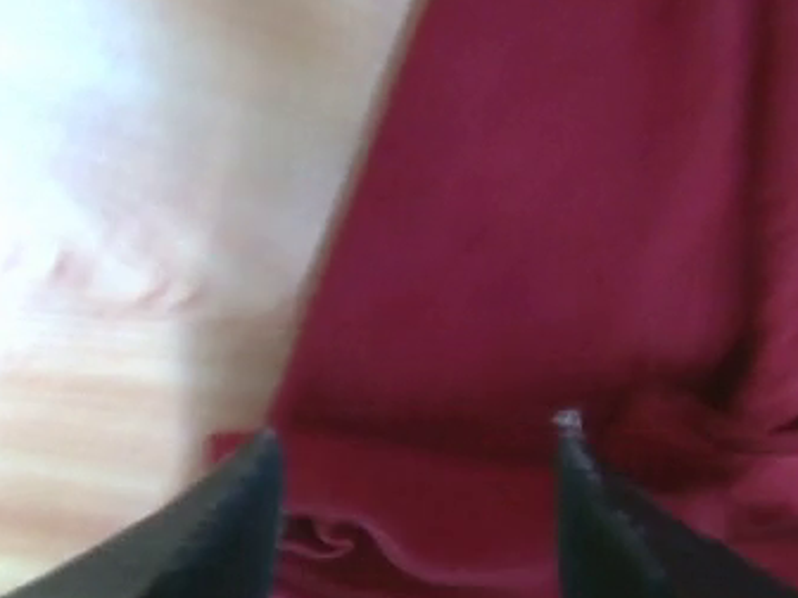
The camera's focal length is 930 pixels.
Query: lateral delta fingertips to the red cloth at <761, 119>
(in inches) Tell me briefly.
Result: Just about 2.6 in to the right.
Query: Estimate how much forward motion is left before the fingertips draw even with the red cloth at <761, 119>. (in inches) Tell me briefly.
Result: 2.7 in more.
